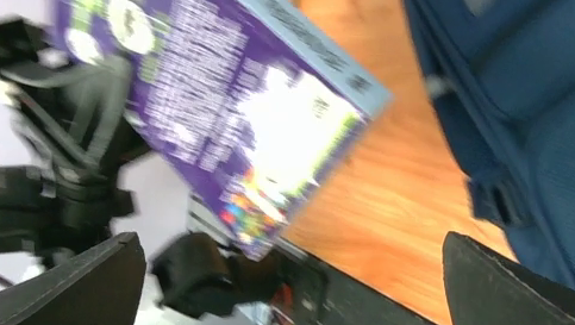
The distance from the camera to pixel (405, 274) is 44.7 cm.
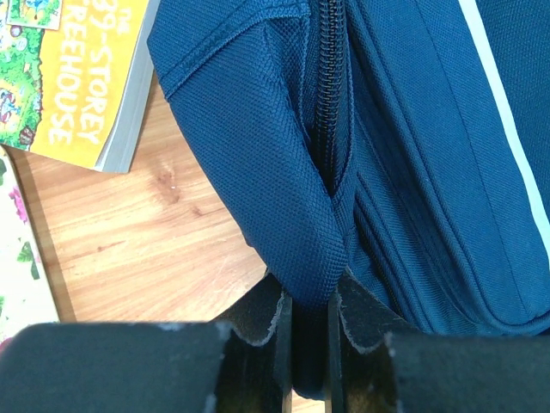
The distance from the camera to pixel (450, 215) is 15.3 cm.
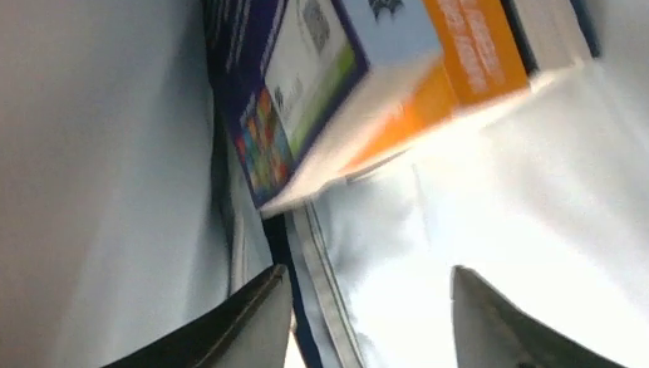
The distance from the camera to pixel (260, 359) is 10.7 cm.
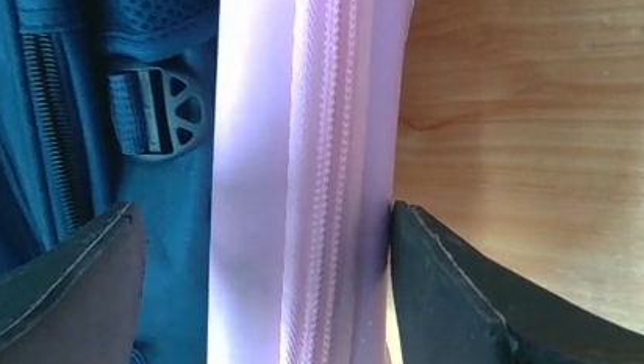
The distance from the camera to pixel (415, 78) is 21.8 cm.
